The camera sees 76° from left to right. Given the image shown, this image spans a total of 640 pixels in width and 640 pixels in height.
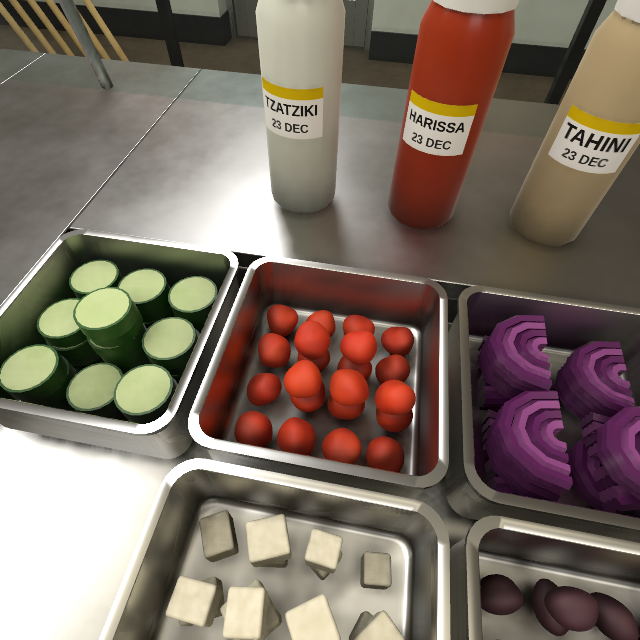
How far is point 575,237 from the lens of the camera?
0.384m

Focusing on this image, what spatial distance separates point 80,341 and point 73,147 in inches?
10.69

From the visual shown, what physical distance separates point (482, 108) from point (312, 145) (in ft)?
0.447

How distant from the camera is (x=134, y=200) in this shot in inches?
16.51

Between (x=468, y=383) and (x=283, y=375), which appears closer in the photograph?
(x=468, y=383)

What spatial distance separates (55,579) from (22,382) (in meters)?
0.136

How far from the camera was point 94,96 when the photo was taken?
1.809 feet

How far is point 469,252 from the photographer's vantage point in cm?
38.2

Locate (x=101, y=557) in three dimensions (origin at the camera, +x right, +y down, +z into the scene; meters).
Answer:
(-0.147, 0.159, 0.276)

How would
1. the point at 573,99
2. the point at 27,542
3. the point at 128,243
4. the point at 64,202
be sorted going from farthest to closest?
the point at 64,202
the point at 128,243
the point at 573,99
the point at 27,542

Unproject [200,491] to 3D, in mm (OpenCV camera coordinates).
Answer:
(-81, 117, 280)

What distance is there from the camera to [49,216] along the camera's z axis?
0.402 meters

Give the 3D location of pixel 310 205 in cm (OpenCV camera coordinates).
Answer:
(-0.9, -11.2, 40.1)

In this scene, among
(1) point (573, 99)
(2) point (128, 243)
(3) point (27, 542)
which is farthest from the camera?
(2) point (128, 243)

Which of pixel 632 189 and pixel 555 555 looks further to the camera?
pixel 632 189

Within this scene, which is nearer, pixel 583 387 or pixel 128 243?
pixel 583 387

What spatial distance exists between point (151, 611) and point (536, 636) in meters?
0.232

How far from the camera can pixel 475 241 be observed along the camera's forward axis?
1.284 feet

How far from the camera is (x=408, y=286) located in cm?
35.0

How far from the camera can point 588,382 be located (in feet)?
1.033

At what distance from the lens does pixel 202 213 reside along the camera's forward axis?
0.409m

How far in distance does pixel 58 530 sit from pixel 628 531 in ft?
1.217

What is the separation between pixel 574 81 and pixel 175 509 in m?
0.408
